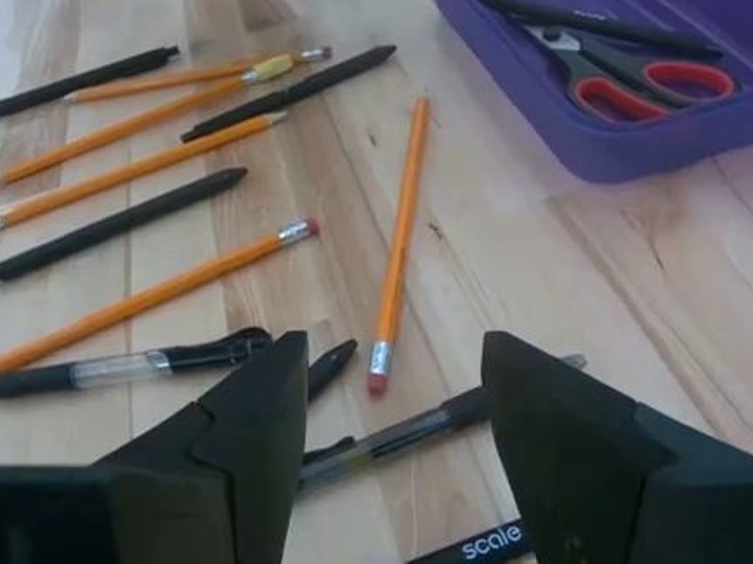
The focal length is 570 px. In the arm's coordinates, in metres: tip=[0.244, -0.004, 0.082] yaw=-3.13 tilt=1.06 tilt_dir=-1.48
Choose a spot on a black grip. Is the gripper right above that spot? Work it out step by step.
Black grip: pixel (13, 384)
Where the gripper would land: (421, 505)
Gap right in the image ~ -0.164 m
Gap up in the image ~ 0.053 m
Image right, in the arm's axes = (cos(yaw), sin(yaw)) = (cos(-3.13), sin(-3.13)) = (-1.000, -0.012)
Image up, in the arm's axes = (-sin(yaw), cos(yaw)) = (0.012, -1.000)
Move = gap right * image right + gap up * image up = -0.164 * (-1.000, -0.012) + 0.053 * (0.012, -1.000) = (0.165, -0.051) m
New position = tip + move = (0.244, -0.004) + (0.165, -0.051) = (0.409, -0.055) m
Distance to move = sqrt(0.165**2 + (-0.051)**2) = 0.173 m
Lined up (within 0.02 m)? 0.173 >= 0.02, so no
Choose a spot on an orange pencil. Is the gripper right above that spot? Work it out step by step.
Orange pencil: pixel (420, 120)
Where the gripper would land: (421, 505)
Gap right in the image ~ 0.017 m
Gap up in the image ~ 0.197 m
Image right, in the arm's axes = (cos(yaw), sin(yaw)) = (cos(-3.13), sin(-3.13)) = (-1.000, -0.012)
Image up, in the arm's axes = (-sin(yaw), cos(yaw)) = (0.012, -1.000)
Move = gap right * image right + gap up * image up = 0.017 * (-1.000, -0.012) + 0.197 * (0.012, -1.000) = (-0.015, -0.197) m
New position = tip + move = (0.244, -0.004) + (-0.015, -0.197) = (0.229, -0.201) m
Distance to move = sqrt((-0.015)**2 + (-0.197)**2) = 0.198 m
Lined up (within 0.02 m)? 0.198 >= 0.02, so no
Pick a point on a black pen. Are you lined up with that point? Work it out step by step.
Black pen: pixel (354, 66)
Where the gripper would land: (421, 505)
Gap right in the image ~ -0.018 m
Gap up in the image ~ 0.256 m
Image right, in the arm's axes = (cos(yaw), sin(yaw)) = (cos(-3.13), sin(-3.13)) = (-1.000, -0.012)
Image up, in the arm's axes = (-sin(yaw), cos(yaw)) = (0.012, -1.000)
Move = gap right * image right + gap up * image up = -0.018 * (-1.000, -0.012) + 0.256 * (0.012, -1.000) = (0.021, -0.256) m
New position = tip + move = (0.244, -0.004) + (0.021, -0.256) = (0.265, -0.260) m
Distance to move = sqrt(0.021**2 + (-0.256)**2) = 0.257 m
Lined up (within 0.02 m)? 0.257 >= 0.02, so no
